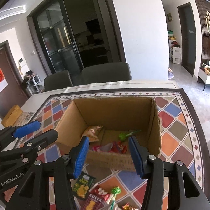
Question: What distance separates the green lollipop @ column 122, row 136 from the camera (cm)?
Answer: 30.9 centimeters.

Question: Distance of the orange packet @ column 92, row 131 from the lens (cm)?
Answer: 31.1 centimeters.

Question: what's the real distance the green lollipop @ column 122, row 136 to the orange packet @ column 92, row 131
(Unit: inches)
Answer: 4.0 inches.

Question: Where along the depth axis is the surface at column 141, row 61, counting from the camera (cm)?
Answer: 118.1 centimeters.

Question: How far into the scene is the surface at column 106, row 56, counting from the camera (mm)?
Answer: 3058 millimeters.

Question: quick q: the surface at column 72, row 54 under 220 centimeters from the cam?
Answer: Yep.

